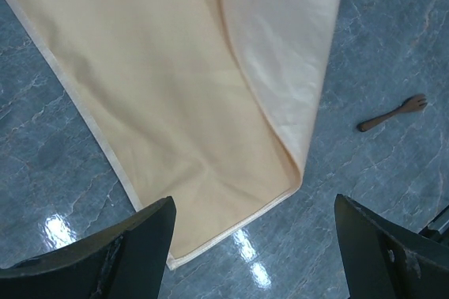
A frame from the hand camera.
How far does the hand need to go straight ahead to be even with the small slender dark brown fork?
=> Around 312 millimetres.
distance left right from fingers to the small slender dark brown fork?
=> Right by 260 millimetres.
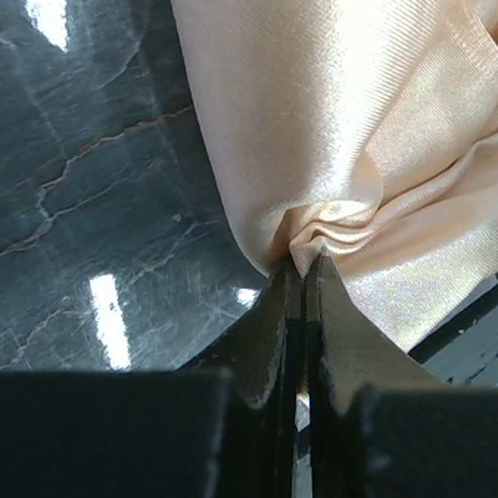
How far does the hand need to go straight ahead to be even with the cloth at (466, 86)?
=> Around 54 millimetres.
distance left right from fingers to the cloth at (466, 86)?
=> Right by 48 millimetres.
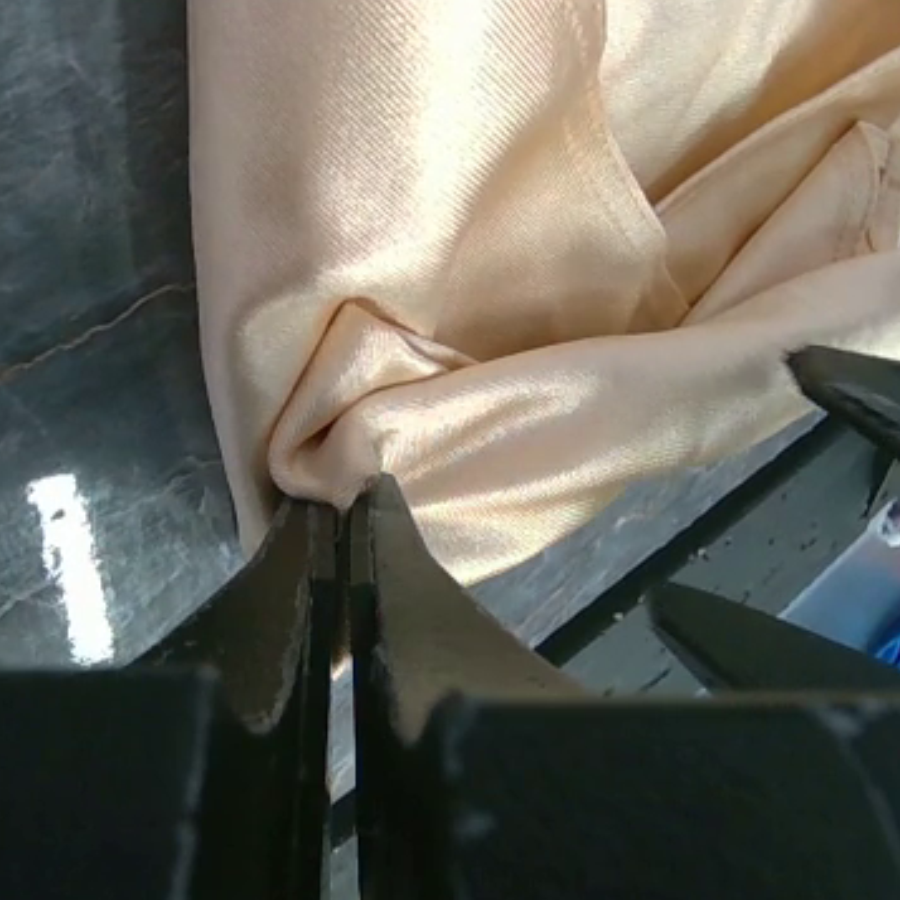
How far does the hand need to go straight ahead to be even with the cloth at (591, 61)?
=> Around 48 millimetres.
distance left right from fingers to the cloth at (591, 61)?
=> Right by 37 millimetres.
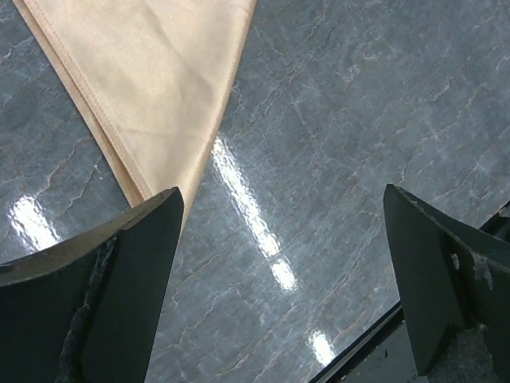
How far does the hand need to go straight ahead to be even with the shiny peach-gold satin napkin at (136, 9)?
=> Around 195 millimetres.
distance left right from fingers to the shiny peach-gold satin napkin?
=> Left by 115 millimetres.
